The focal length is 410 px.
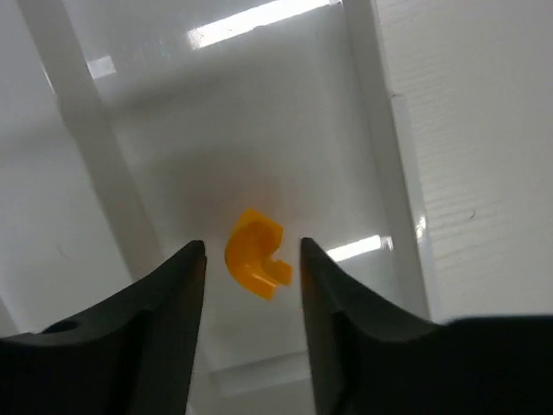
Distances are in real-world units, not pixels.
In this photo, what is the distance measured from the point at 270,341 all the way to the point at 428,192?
0.332ft

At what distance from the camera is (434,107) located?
0.535ft

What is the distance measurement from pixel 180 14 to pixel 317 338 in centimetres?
12.2

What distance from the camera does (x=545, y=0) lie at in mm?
151

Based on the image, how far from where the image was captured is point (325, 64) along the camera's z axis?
0.155m

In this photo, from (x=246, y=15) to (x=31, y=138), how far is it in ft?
0.324

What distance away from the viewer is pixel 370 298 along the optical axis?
0.091 meters

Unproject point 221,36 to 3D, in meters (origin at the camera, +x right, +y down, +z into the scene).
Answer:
(-0.020, -0.064, 0.149)

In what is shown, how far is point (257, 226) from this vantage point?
0.173m

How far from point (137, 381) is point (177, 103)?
0.114 m

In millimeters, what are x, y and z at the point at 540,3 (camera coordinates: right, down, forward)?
(99, -76, 151)

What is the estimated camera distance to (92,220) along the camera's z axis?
173mm

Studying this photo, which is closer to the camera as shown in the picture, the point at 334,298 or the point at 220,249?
the point at 334,298

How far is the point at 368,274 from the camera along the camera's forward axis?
0.612 feet

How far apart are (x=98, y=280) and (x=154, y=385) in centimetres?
11.8

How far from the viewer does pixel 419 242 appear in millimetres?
183

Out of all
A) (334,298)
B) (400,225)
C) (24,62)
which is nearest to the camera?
(334,298)

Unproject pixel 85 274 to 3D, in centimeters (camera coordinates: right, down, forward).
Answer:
(-8.6, 3.0, 18.2)

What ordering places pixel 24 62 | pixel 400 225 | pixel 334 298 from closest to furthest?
pixel 334 298 → pixel 24 62 → pixel 400 225

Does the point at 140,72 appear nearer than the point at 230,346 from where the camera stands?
Yes

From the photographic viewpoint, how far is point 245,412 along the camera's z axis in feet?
0.707

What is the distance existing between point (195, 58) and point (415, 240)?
0.395 feet

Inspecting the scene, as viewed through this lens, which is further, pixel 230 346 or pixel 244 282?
pixel 230 346
